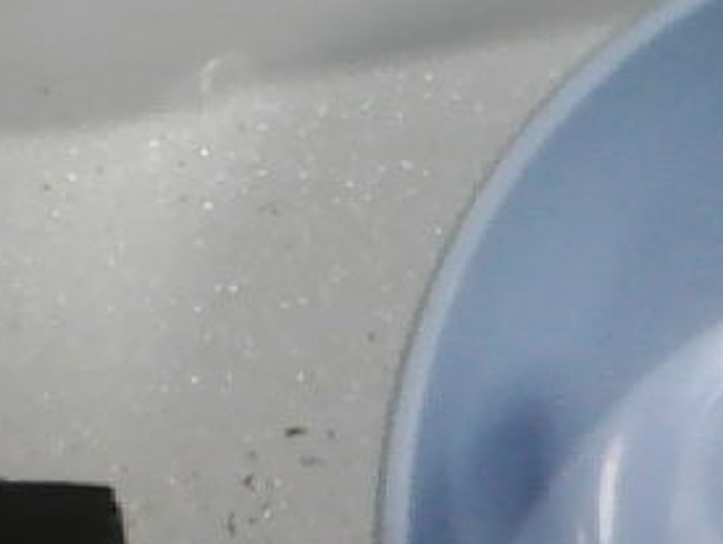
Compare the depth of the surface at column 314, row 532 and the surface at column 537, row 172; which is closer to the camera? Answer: That would be the surface at column 537, row 172.
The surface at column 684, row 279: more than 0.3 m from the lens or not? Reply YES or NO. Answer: NO
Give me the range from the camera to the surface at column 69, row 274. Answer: Maybe 0.190 m.
